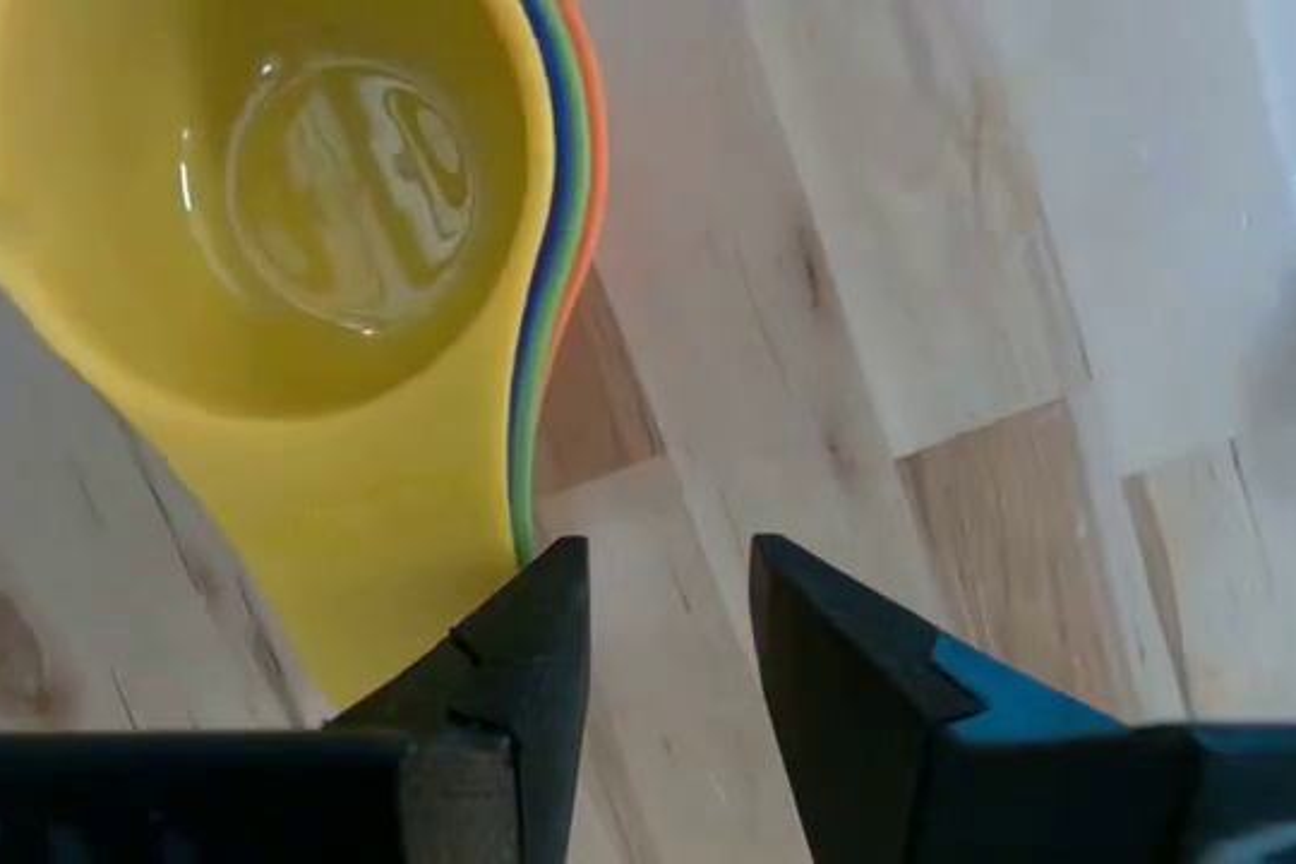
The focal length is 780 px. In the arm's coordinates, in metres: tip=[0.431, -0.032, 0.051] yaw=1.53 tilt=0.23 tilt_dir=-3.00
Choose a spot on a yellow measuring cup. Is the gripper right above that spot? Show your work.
Yellow measuring cup: pixel (246, 188)
Going straight down, the gripper lands at: (666, 489)
Error right in the image ≈ -0.076 m
Error up in the image ≈ 0.059 m
Image right, in the arm's axes = (cos(yaw), sin(yaw)) = (cos(1.53), sin(1.53)) = (0.041, 0.999)
Image up, in the arm's axes = (-sin(yaw), cos(yaw)) = (-0.999, 0.041)
Move = error right × image right + error up × image up = -0.076 × (0.041, 0.999) + 0.059 × (-0.999, 0.041) = (-0.062, -0.074) m
Target = tip + move = (0.431, -0.032) + (-0.062, -0.074) = (0.369, -0.106) m
Distance to move = √((-0.062)² + (-0.074)²) = 0.097 m
Lined up (within 0.02 m)? 0.097 ≥ 0.02, so no
